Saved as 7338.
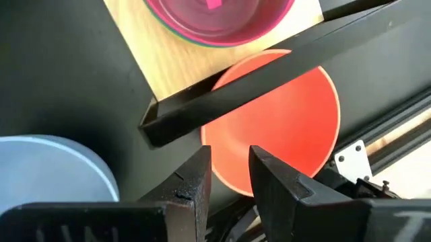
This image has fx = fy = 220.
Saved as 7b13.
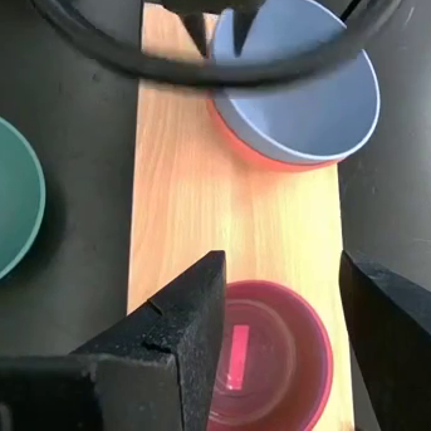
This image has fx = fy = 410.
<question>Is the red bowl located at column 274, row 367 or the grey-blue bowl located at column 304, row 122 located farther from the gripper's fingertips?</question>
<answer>The grey-blue bowl.</answer>
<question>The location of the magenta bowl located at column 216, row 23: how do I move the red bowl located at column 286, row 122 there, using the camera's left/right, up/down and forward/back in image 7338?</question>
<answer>9.2 cm left, 10.7 cm up, 5.1 cm back.</answer>
